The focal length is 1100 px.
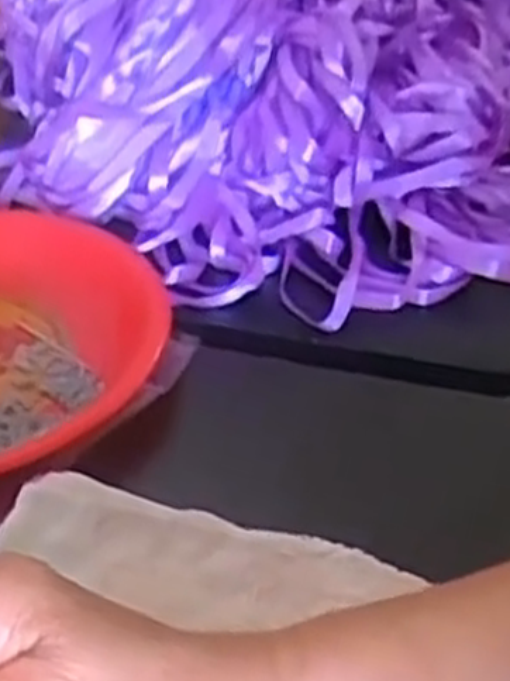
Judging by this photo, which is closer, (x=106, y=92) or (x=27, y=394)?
(x=27, y=394)

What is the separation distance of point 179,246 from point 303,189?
78 millimetres

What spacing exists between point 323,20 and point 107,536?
33.8 centimetres

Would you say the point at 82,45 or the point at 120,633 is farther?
the point at 82,45

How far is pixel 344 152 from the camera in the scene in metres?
0.65

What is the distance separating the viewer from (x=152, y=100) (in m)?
0.66

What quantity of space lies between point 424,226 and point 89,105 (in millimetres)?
206

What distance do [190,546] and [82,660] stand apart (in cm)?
16.0

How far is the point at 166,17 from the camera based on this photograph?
2.195 feet

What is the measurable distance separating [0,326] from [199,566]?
0.727 feet

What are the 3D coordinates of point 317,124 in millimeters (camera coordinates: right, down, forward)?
(36, -119, 649)

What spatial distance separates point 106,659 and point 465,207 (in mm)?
439

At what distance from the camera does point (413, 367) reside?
0.56 metres

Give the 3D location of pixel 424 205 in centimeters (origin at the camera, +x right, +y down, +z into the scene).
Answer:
(9.9, -7.7, 66.0)

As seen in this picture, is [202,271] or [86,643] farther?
[202,271]

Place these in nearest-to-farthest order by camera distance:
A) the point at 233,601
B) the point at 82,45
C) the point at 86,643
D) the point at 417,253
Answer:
the point at 86,643 → the point at 233,601 → the point at 417,253 → the point at 82,45

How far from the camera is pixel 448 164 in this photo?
0.65 metres

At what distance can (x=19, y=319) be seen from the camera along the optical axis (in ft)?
1.97

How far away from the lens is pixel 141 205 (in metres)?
0.66

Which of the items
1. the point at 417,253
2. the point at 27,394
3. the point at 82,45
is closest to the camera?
the point at 27,394

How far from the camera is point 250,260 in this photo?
626mm

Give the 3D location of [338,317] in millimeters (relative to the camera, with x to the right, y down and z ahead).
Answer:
(44, -11, 585)

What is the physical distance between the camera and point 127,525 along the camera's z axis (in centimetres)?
44.1
